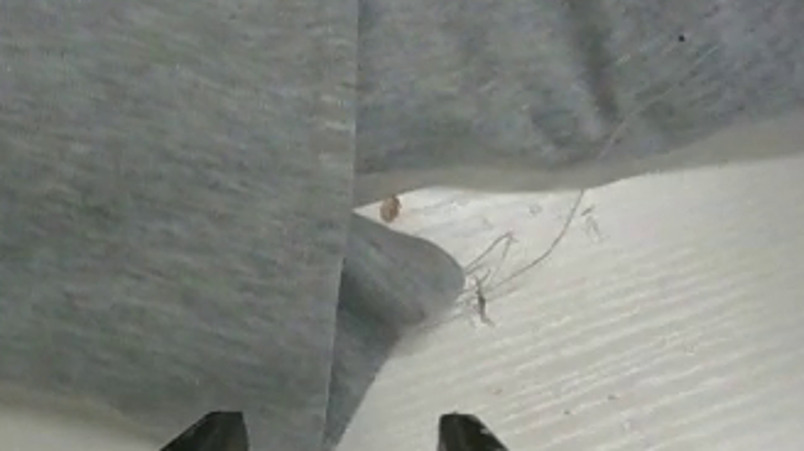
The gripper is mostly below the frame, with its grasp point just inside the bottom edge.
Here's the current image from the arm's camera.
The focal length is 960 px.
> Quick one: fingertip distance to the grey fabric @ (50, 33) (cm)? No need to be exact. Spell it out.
ten centimetres
